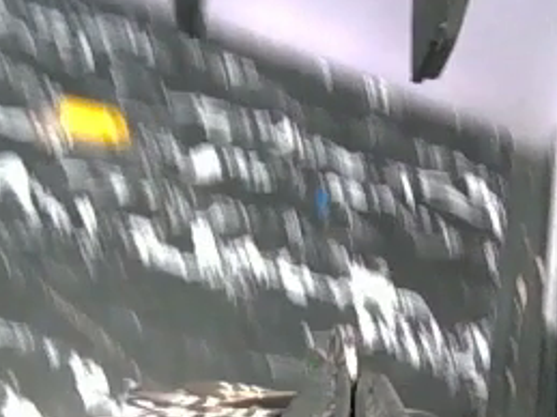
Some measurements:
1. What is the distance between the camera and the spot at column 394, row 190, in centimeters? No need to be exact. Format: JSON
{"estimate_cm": 67}
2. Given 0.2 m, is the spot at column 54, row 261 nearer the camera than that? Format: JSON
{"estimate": false}
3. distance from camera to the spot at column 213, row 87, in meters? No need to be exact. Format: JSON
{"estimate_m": 0.72}
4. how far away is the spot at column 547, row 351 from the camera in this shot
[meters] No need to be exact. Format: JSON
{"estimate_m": 0.58}
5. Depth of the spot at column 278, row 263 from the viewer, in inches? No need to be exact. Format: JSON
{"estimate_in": 23}
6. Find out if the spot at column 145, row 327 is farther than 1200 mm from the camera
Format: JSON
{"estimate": false}
